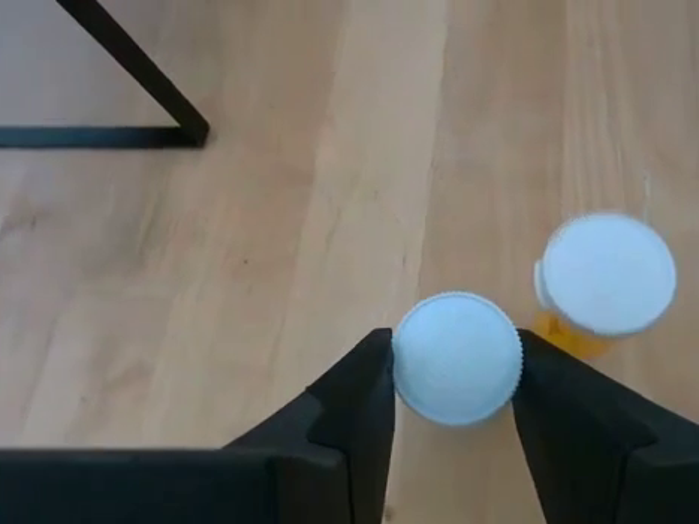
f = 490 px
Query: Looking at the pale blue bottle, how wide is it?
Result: In reality, the pale blue bottle is 2.4 cm wide.
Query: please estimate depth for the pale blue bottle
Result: From where the picture was taken, the pale blue bottle is about 9.1 cm away.
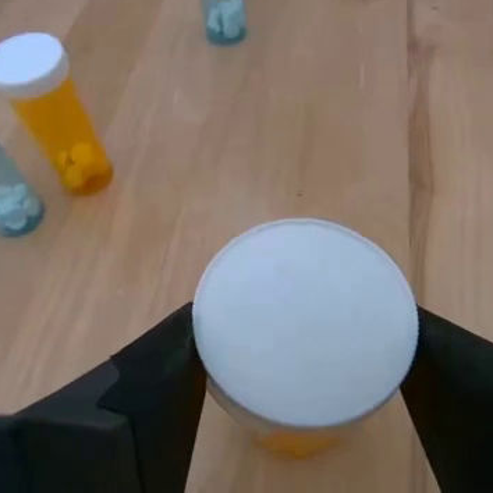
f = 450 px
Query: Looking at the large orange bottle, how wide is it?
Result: In reality, the large orange bottle is 4.6 cm wide.
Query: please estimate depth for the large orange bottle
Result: From where the picture was taken, the large orange bottle is about 8.6 cm away.
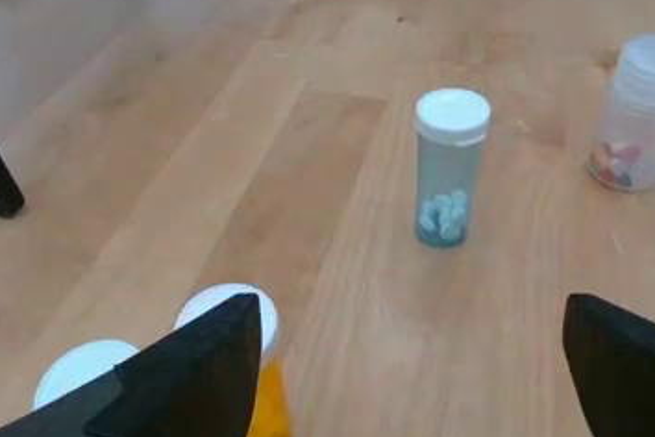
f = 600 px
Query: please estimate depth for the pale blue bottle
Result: From where the picture was taken, the pale blue bottle is about 21.5 cm away.
